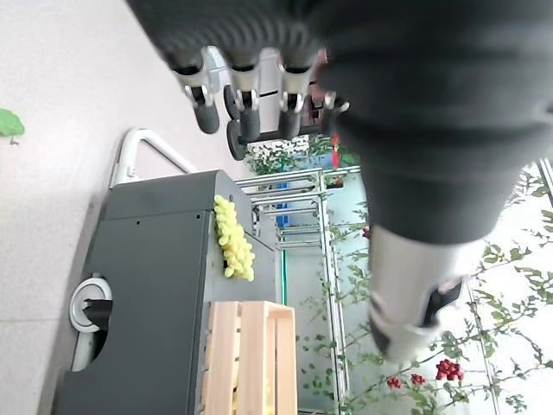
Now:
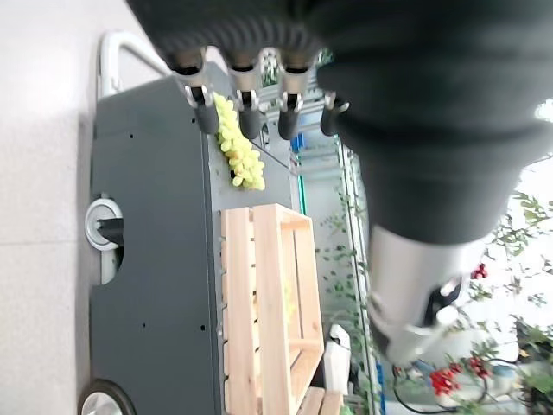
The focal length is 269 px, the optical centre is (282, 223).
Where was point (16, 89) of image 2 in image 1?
[41, 174]
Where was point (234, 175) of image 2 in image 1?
[227, 265]
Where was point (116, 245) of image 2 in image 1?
[98, 328]
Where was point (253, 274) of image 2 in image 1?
[236, 369]
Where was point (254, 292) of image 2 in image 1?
[234, 389]
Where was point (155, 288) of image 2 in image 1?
[130, 379]
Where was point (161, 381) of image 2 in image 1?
out of view
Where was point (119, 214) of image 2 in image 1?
[109, 296]
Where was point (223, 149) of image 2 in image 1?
[220, 242]
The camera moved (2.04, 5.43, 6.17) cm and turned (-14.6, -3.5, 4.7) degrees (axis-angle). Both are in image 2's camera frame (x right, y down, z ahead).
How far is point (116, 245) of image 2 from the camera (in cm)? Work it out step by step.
Match in image 1: (98, 328)
Lens distortion: small
Corrected for the turn = (98, 328) rotated by (14.6, 3.5, -4.7) degrees = (138, 265)
Shift in x = 138 - 116 = 22 px
Pixels from centre = 138 - 282 = -144 px
Depth = (focal length × move right - pixels from centre × move ahead) / shift = (269 × 2.04 - (-144) × 6.17) / 22 = (548.76 - (-888.48)) / 22 = 1437.24 / 22 = 65.3 cm
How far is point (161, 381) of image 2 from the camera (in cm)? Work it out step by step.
Match in image 1: out of view, so can't triangulate
Depth ≈ 57.2 cm
